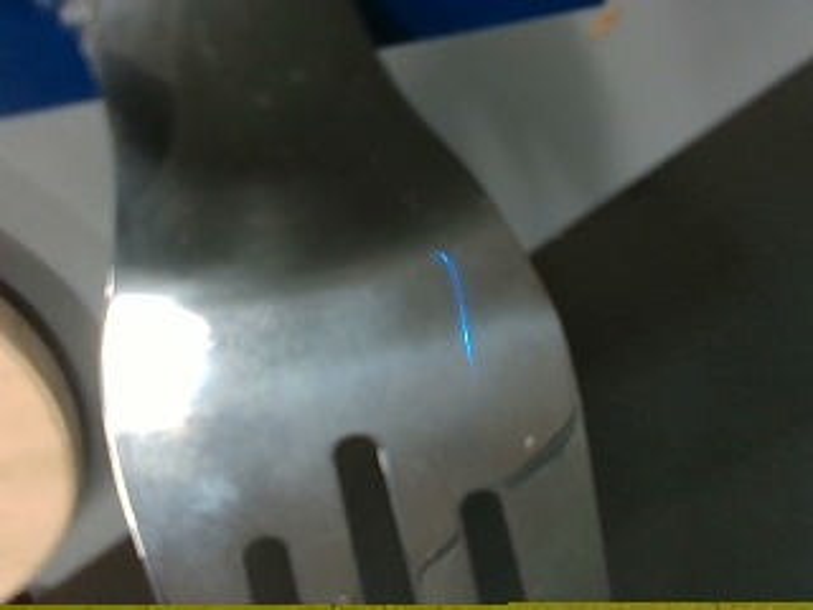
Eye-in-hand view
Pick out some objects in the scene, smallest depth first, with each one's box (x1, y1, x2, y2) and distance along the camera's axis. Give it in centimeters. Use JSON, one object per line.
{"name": "blue object", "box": [0, 0, 602, 117], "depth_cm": 11.1}
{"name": "round light wooden object", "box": [0, 297, 79, 602], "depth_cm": 14.3}

